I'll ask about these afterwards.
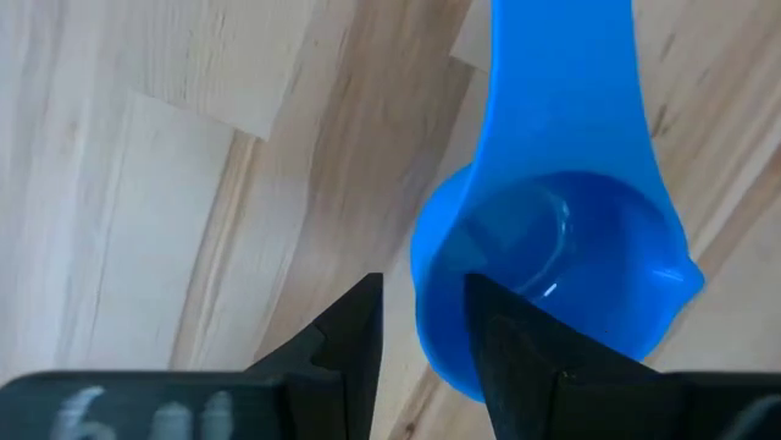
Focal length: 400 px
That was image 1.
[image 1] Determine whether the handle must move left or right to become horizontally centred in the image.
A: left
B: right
A: left
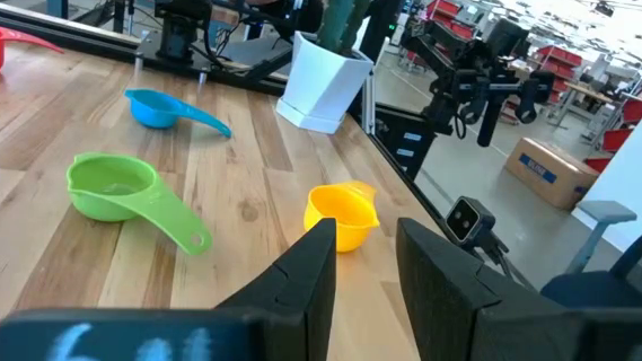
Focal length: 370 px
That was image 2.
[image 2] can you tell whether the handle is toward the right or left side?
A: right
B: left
B: left
